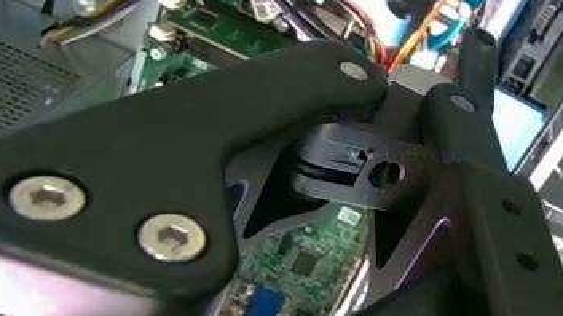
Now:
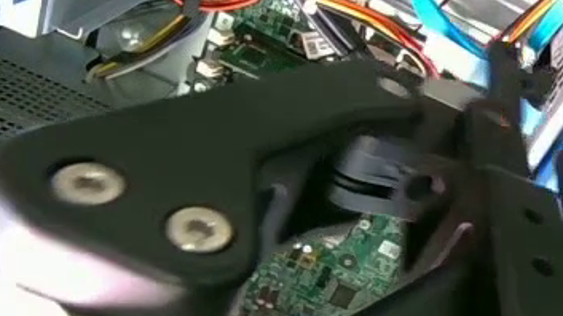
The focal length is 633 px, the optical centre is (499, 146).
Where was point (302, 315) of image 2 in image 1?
[265, 283]
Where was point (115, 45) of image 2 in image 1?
[70, 11]
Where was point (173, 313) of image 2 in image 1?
on the gripper
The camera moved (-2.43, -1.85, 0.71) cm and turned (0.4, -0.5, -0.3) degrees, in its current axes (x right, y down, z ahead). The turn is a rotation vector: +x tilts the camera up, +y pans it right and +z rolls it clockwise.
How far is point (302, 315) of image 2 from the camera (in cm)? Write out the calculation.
Same point in image 1: (265, 283)
Lens distortion: small
Without the rotation = (265, 283) rotated by (-0.4, 0.5, 0.3) degrees = (270, 286)
Disparity in x = 270 − 302 = -32 px
Pixels from centre = 270 − 499 = -229 px
Depth = (focal length × move right − pixels from centre × move ahead) / disparity = (633 × (-2.43) − (-229) × 0.71) / (-32) = (-1538.19 − (-162.59)) / (-32) = -1375.6 / (-32) = 43.0 cm
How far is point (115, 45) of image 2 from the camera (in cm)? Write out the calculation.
Same point in image 1: (70, 11)
Lens distortion: too large to triangulate
Depth by eye ≈ 34.5 cm
